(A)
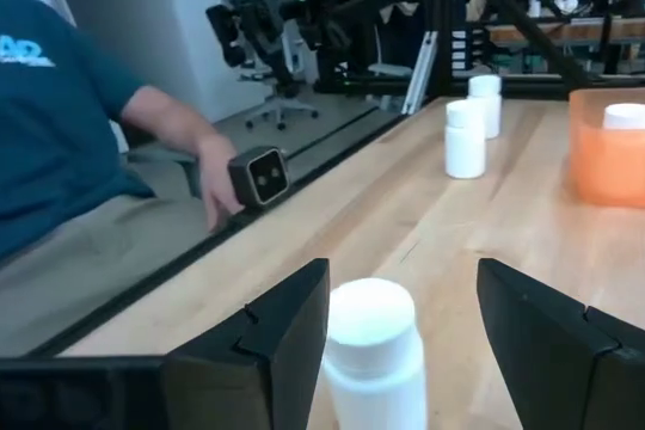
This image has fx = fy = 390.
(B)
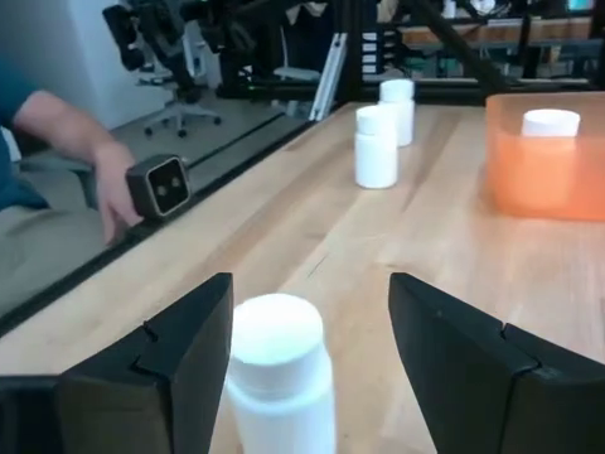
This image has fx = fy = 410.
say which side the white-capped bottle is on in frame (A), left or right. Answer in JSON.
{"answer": "right"}
